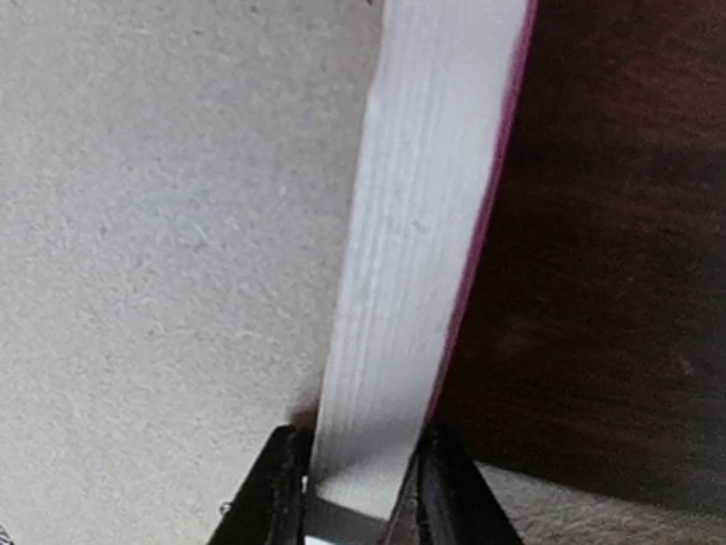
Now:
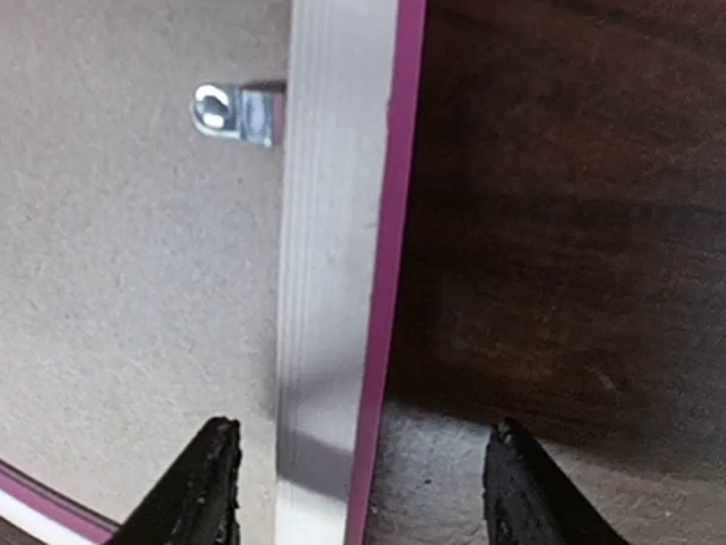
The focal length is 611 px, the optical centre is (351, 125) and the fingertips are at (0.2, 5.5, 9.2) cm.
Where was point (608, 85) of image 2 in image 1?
[696, 9]
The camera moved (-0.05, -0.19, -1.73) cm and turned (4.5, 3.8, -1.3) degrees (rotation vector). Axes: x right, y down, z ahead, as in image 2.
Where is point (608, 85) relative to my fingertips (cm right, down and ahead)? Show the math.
In image 1: (696, 9)
Lens distortion: too large to triangulate
Estimated depth: about 8.7 cm
Right of the camera: about 3.9 cm
Down from the camera: about -0.6 cm
From the fingertips = (right, down, depth) - fingertips = (3.9, -0.6, 8.7) - (0.2, 5.5, 9.2) = (3.7, -6.1, -0.5) cm
Would the fingertips close on that exact spot? no
